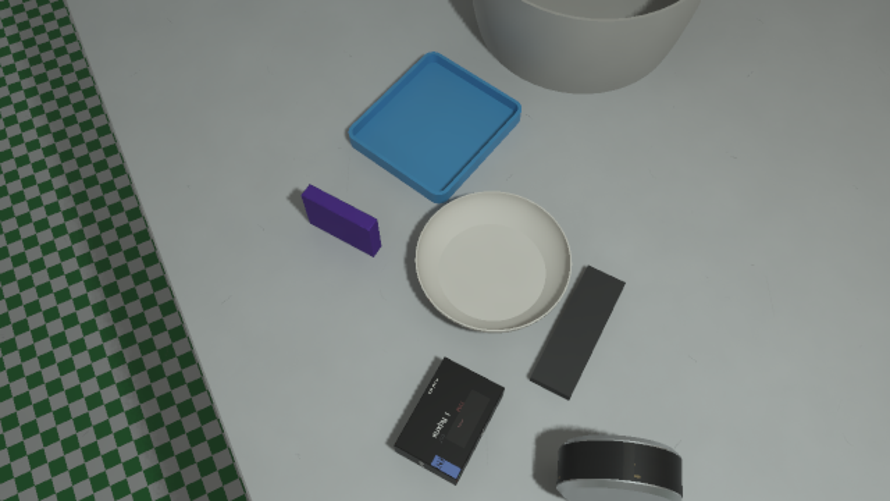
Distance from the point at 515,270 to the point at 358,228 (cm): 14
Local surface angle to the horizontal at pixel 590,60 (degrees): 84
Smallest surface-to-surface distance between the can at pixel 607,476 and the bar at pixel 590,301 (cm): 4
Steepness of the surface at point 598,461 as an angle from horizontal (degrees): 29
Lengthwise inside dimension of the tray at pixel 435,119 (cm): 12
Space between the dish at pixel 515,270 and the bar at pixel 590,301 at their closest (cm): 1
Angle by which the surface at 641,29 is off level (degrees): 88
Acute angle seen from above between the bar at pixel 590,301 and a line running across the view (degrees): 61
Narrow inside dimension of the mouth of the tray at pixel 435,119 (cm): 11
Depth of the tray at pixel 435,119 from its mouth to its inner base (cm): 1
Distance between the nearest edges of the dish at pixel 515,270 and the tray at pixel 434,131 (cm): 2
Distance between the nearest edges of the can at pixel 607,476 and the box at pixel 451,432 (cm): 6
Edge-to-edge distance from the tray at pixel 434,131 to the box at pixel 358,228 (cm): 6
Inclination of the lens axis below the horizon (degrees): 63
